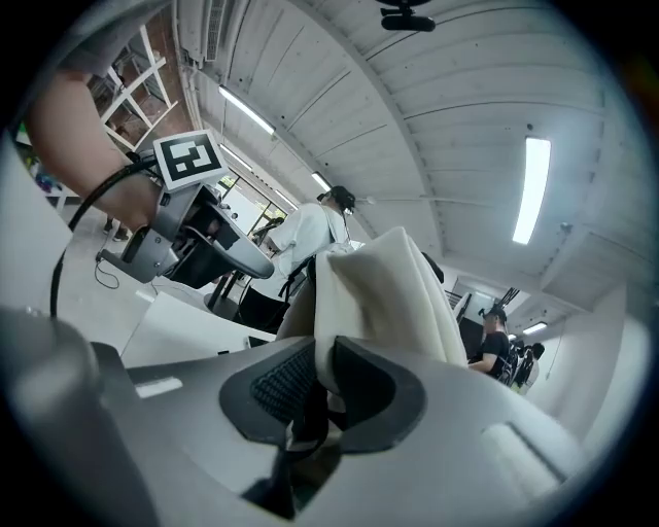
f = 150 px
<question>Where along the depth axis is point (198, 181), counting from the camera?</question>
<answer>about 10.5 cm</answer>
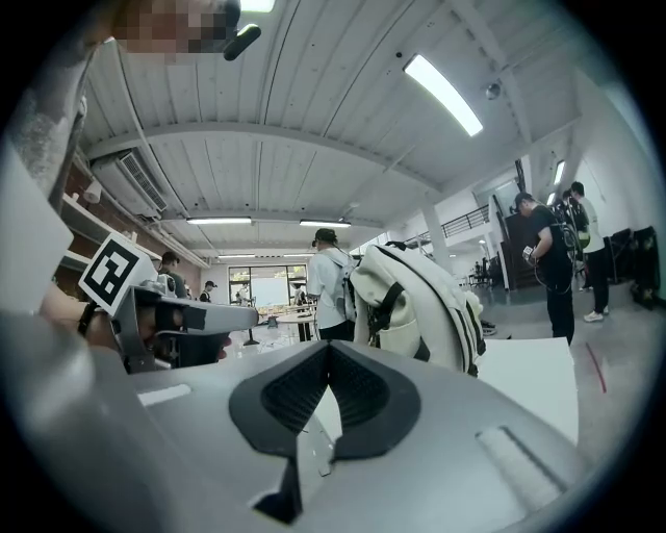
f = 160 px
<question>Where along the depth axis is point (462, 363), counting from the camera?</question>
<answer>about 23.3 cm</answer>
